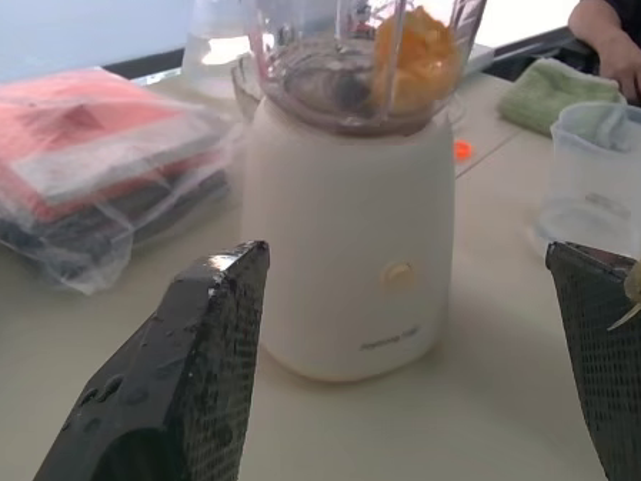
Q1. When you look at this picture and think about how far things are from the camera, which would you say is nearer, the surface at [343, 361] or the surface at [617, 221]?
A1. I'd say the surface at [343, 361].

